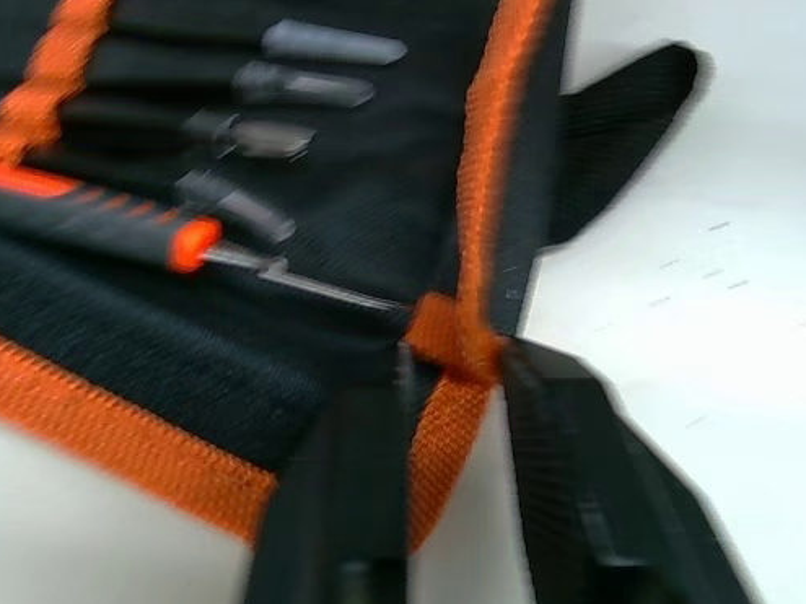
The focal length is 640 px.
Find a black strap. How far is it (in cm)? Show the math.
Pixel: (617, 119)
Opposite edges: (562, 101), (642, 163)
Apparent size = sqrt((642 - 562)^2 + (163 - 101)^2) = 101 px
Actual size: about 1.9 cm
Depth = focal length * actual size / apparent size = 640 * 1.9 / 101 = 12.0 cm
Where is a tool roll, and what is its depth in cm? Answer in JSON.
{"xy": [212, 160], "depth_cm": 11.9}
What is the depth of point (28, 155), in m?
0.12
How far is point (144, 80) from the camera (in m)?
0.12
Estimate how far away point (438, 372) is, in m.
0.10
